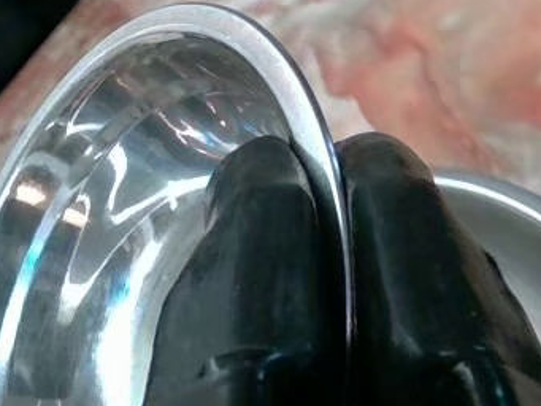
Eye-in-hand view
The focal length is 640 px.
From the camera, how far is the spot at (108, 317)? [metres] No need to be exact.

around 0.19 metres

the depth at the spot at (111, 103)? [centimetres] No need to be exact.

around 17 centimetres

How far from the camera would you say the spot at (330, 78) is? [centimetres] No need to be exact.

around 34 centimetres

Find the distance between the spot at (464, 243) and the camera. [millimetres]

around 69 millimetres

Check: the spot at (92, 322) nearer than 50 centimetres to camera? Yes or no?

yes

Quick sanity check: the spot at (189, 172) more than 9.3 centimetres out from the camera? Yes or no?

yes

